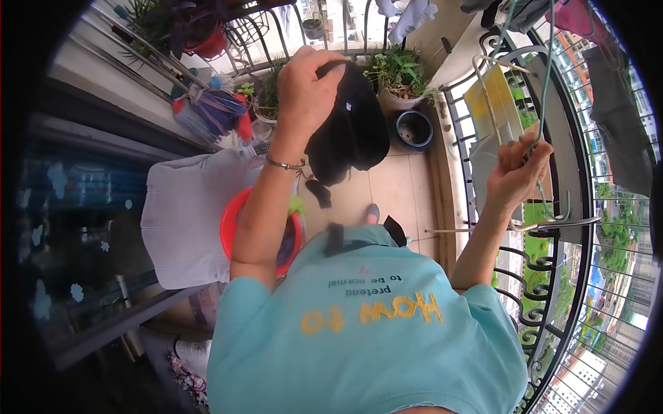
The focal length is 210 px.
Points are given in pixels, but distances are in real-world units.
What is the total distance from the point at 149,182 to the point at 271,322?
82.4 centimetres

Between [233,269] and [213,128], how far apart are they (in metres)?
0.946

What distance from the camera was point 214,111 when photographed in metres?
0.799

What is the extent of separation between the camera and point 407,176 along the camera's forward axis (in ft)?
4.725

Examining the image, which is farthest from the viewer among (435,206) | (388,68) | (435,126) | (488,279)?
(435,206)

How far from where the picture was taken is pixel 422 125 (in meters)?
1.298

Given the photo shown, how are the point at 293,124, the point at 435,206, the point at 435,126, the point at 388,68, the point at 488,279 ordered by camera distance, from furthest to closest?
the point at 435,206
the point at 435,126
the point at 388,68
the point at 488,279
the point at 293,124

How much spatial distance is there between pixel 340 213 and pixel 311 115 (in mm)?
1260

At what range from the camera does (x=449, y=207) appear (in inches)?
49.93

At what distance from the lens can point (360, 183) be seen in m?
1.456

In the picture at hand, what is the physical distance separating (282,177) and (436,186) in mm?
1323

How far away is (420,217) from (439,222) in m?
0.146

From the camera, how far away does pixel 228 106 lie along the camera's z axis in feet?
2.736

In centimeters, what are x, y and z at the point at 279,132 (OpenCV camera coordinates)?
(-6.8, -8.8, 21.2)

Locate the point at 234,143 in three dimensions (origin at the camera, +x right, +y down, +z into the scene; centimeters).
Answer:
(-79.6, -51.7, 137.5)

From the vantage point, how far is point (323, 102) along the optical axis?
0.649 feet

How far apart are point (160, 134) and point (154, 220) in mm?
506

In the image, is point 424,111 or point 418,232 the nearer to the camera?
point 424,111

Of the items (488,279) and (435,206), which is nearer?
(488,279)

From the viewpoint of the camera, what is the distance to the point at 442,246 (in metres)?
1.342

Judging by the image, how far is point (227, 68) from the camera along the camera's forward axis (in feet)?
4.034

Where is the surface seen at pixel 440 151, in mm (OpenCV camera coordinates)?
(654, -411, 1273)

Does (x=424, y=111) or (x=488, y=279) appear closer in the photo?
(x=488, y=279)
